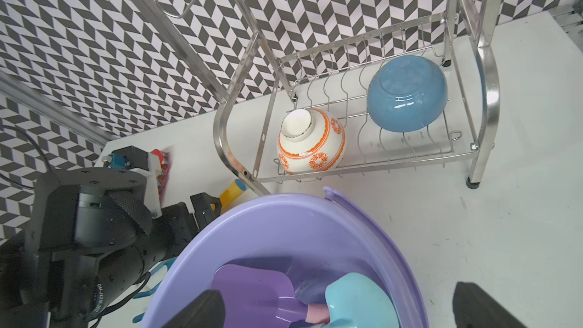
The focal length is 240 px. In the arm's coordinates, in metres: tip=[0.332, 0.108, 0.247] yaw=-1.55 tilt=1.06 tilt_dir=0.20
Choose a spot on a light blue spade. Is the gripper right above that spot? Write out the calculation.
Light blue spade: pixel (362, 310)
Going straight down, the gripper lands at: (372, 311)
Error right in the picture ≈ -0.009 m
Error up in the picture ≈ 0.001 m
Picture right, in the arm's axes = (cos(yaw), sin(yaw)) = (cos(-1.55), sin(-1.55)) = (0.021, -1.000)
Picture up, in the arm's axes = (-sin(yaw), cos(yaw)) = (1.000, 0.021)
Move = error right × picture right + error up × picture up = -0.009 × (0.021, -1.000) + 0.001 × (1.000, 0.021) = (0.001, 0.009) m
Goal = tip + move = (0.332, 0.108) + (0.001, 0.009) = (0.333, 0.117) m
Distance to move = √(0.001² + 0.009²) = 0.009 m
Lined up (within 0.02 m)? 0.009 < 0.02, so yes
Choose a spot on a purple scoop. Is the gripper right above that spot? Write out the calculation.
Purple scoop: pixel (256, 298)
Going straight down, the gripper lands at: (372, 311)
Error right in the picture ≈ -0.115 m
Error up in the picture ≈ 0.010 m
Picture right, in the arm's axes = (cos(yaw), sin(yaw)) = (cos(-1.55), sin(-1.55)) = (0.021, -1.000)
Picture up, in the arm's axes = (-sin(yaw), cos(yaw)) = (1.000, 0.021)
Move = error right × picture right + error up × picture up = -0.115 × (0.021, -1.000) + 0.010 × (1.000, 0.021) = (0.008, 0.115) m
Goal = tip + move = (0.332, 0.108) + (0.008, 0.115) = (0.340, 0.223) m
Distance to move = √(0.008² + 0.115²) = 0.115 m
Lined up (within 0.02 m)? 0.115 ≥ 0.02, so no
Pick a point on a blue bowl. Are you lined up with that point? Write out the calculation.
Blue bowl: pixel (406, 94)
Going straight down, the gripper lands at: (372, 311)
Error right in the picture ≈ 0.066 m
Error up in the picture ≈ 0.226 m
Picture right, in the arm's axes = (cos(yaw), sin(yaw)) = (cos(-1.55), sin(-1.55)) = (0.021, -1.000)
Picture up, in the arm's axes = (-sin(yaw), cos(yaw)) = (1.000, 0.021)
Move = error right × picture right + error up × picture up = 0.066 × (0.021, -1.000) + 0.226 × (1.000, 0.021) = (0.227, -0.061) m
Goal = tip + move = (0.332, 0.108) + (0.227, -0.061) = (0.559, 0.047) m
Distance to move = √(0.227² + (-0.061)²) = 0.235 m
Lined up (within 0.02 m)? 0.235 ≥ 0.02, so no
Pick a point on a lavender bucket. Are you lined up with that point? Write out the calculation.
Lavender bucket: pixel (296, 225)
Going straight down, the gripper lands at: (372, 311)
Error right in the picture ≈ -0.061 m
Error up in the picture ≈ 0.064 m
Picture right, in the arm's axes = (cos(yaw), sin(yaw)) = (cos(-1.55), sin(-1.55)) = (0.021, -1.000)
Picture up, in the arm's axes = (-sin(yaw), cos(yaw)) = (1.000, 0.021)
Move = error right × picture right + error up × picture up = -0.061 × (0.021, -1.000) + 0.064 × (1.000, 0.021) = (0.063, 0.062) m
Goal = tip + move = (0.332, 0.108) + (0.063, 0.062) = (0.395, 0.170) m
Distance to move = √(0.063² + 0.062²) = 0.088 m
Lined up (within 0.02 m)? 0.088 ≥ 0.02, so no
